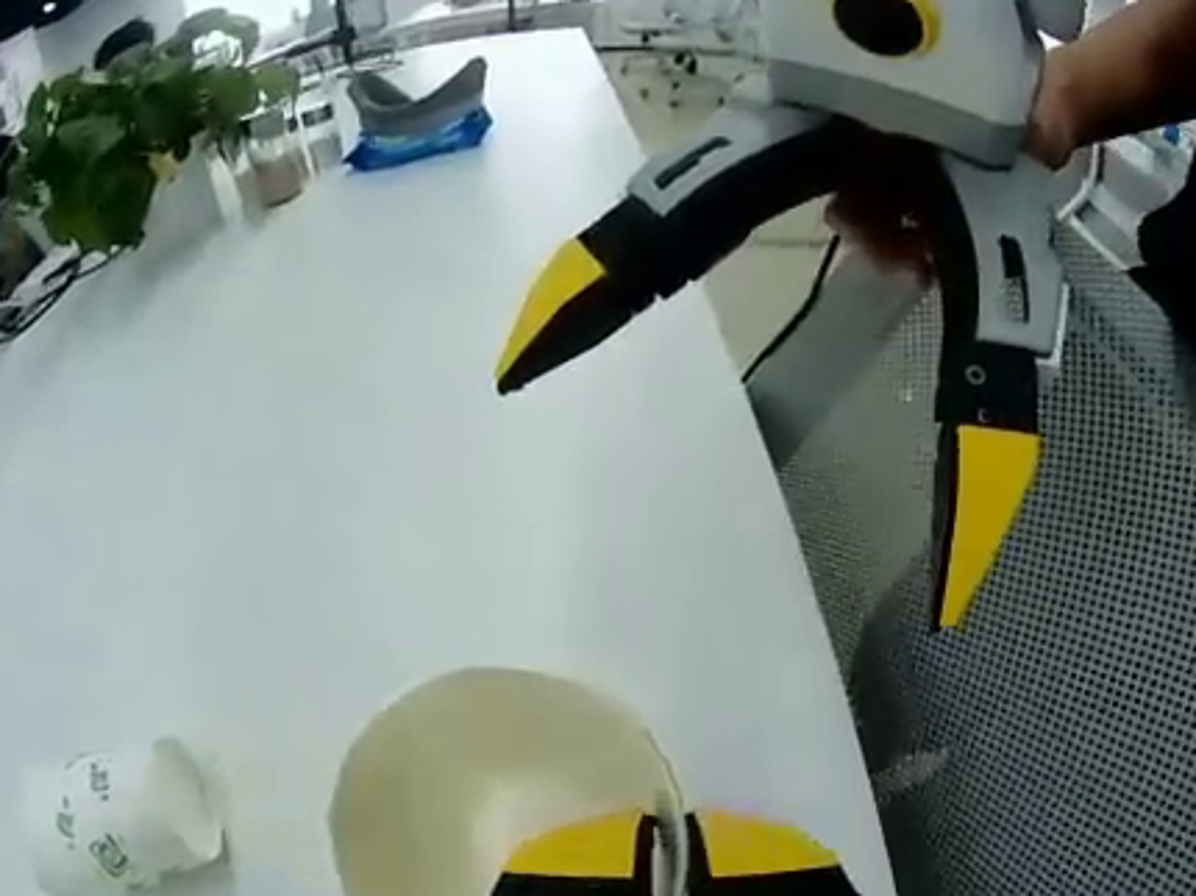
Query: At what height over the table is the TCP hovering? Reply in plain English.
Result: The drop is 9.5 cm.
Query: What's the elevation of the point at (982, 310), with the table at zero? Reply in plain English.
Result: It's 15.9 cm up.
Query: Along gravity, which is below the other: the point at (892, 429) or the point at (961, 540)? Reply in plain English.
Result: The point at (892, 429) is lower.
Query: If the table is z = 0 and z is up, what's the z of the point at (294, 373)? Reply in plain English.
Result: Its height is 0.0 cm.
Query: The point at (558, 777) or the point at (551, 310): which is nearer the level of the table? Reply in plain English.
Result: It's the point at (558, 777).
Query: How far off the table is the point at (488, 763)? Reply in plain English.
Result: Its height is 9.9 cm.
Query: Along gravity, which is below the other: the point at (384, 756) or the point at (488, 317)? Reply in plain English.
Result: The point at (488, 317) is lower.
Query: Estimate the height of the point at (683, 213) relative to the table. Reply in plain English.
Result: Its height is 14.9 cm.
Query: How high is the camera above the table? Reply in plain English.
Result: It's 22.7 cm up.
